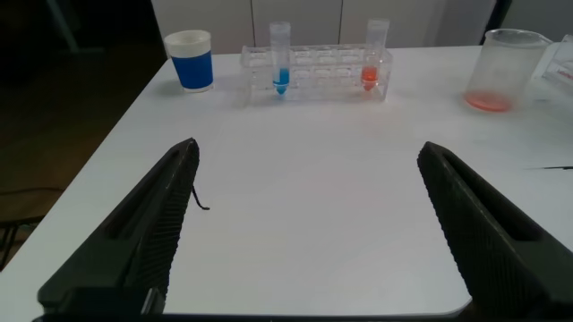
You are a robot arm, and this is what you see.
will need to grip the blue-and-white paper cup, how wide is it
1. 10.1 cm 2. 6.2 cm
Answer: 2
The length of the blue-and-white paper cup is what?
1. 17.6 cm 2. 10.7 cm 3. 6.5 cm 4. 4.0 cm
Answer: 2
